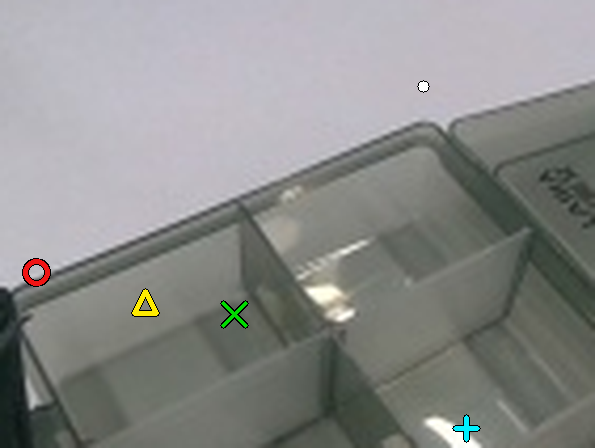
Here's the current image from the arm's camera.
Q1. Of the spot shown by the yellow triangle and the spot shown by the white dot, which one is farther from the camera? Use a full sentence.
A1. Of the spot shown by the white dot and the spot shown by the yellow triangle, the one sitting further away is the spot shown by the white dot.

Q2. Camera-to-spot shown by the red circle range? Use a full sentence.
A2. The spot shown by the red circle lies at roughly 287mm from the camera.

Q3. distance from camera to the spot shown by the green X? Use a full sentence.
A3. The camera depth at the spot shown by the green X is 275mm.

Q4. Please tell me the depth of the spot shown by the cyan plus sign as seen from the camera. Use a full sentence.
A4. The depth of the spot shown by the cyan plus sign is 252mm.

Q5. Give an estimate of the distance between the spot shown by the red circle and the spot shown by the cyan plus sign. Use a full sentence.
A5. A straight line from the spot shown by the red circle to the spot shown by the cyan plus sign would be 137mm long.

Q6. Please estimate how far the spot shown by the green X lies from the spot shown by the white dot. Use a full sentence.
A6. The direct distance between the spot shown by the green X and the spot shown by the white dot works out to 124mm.

